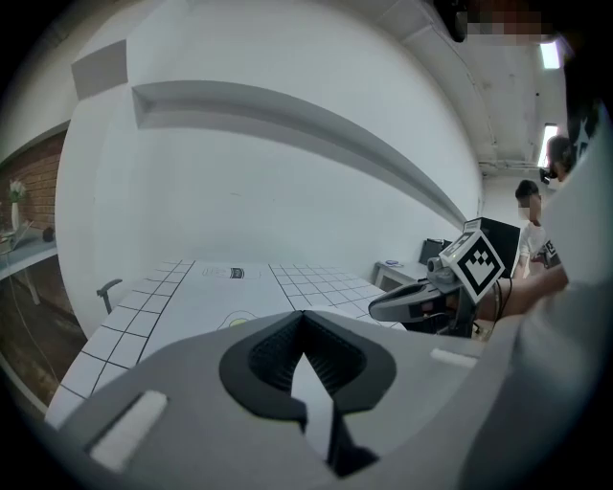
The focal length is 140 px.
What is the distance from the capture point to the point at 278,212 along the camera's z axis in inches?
26.54

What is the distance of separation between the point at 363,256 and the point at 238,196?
0.821 m

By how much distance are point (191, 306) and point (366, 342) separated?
1.258ft

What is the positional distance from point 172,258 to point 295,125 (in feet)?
2.862

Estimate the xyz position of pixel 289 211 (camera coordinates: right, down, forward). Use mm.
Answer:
(-84, -155, 692)

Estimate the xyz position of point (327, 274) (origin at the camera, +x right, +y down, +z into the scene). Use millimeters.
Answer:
(93, 146, 652)

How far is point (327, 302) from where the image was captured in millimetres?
414

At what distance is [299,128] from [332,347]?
0.832 metres

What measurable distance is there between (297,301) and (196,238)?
53.4 cm

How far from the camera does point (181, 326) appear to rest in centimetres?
21.0

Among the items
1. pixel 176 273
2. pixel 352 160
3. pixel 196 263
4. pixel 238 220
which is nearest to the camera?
pixel 176 273

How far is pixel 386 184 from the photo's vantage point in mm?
879

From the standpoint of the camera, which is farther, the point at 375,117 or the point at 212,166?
the point at 375,117

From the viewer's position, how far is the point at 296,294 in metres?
0.437

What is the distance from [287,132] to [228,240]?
1.939 feet

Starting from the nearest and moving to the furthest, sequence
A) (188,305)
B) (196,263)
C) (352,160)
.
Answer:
(188,305)
(196,263)
(352,160)

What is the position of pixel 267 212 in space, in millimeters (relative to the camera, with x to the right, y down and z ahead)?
(-183, -140, 657)

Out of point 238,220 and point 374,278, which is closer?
point 238,220

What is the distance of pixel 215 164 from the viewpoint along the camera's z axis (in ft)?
1.726

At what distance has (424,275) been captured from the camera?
35.81 inches

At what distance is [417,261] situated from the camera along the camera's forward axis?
1.252 meters

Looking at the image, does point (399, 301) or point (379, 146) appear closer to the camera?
point (399, 301)

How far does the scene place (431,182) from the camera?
1.009 meters
